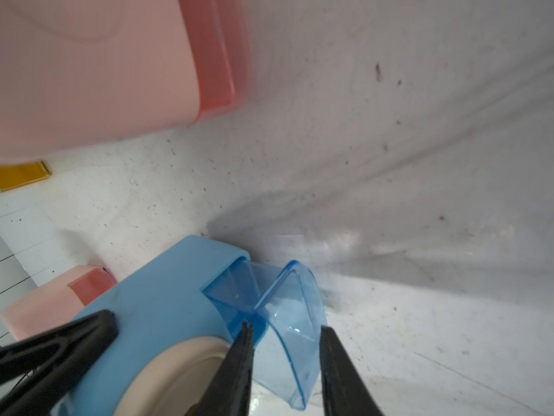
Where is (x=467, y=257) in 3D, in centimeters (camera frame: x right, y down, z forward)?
(7.0, 1.7, 8.2)

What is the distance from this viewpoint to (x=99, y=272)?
264mm

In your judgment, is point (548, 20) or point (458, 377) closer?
point (548, 20)

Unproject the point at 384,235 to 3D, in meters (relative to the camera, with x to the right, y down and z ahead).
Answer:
(0.044, 0.010, 0.094)

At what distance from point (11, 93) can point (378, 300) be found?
130 mm

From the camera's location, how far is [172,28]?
0.058m

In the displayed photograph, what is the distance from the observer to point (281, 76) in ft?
0.282

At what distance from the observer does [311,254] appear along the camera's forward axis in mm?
117

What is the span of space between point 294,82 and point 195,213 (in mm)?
95

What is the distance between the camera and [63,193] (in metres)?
0.235

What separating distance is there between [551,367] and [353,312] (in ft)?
0.242

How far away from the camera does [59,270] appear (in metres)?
0.363

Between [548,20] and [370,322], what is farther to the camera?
[370,322]

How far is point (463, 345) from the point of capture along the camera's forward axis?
97 millimetres

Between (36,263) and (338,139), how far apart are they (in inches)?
21.69

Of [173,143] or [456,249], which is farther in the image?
[173,143]

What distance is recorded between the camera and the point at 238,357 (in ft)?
0.254

